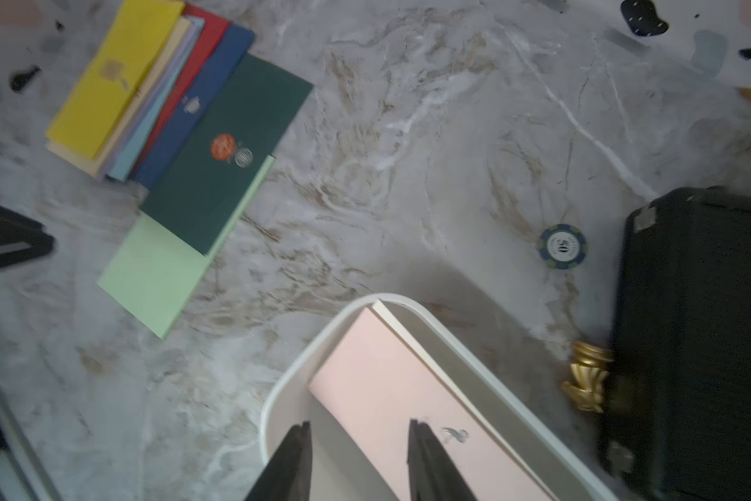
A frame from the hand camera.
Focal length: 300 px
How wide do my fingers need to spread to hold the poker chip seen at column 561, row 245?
4.2 centimetres
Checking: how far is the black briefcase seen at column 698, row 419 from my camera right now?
18.9 centimetres
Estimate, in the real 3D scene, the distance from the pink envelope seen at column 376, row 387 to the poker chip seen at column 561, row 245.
20.8 centimetres
